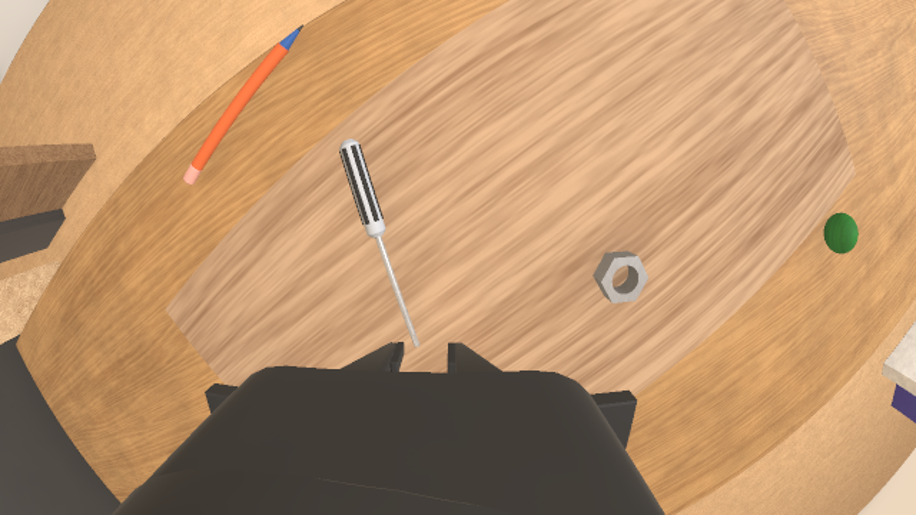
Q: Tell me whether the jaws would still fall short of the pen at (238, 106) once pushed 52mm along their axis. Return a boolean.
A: true
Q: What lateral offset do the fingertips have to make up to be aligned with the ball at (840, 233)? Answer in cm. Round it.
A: right: 36cm
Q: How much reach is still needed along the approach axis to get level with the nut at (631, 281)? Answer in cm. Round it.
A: 12cm
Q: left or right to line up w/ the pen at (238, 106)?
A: left
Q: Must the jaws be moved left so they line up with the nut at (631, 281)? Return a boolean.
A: false
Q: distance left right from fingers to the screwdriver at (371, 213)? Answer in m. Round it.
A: left: 0.04m
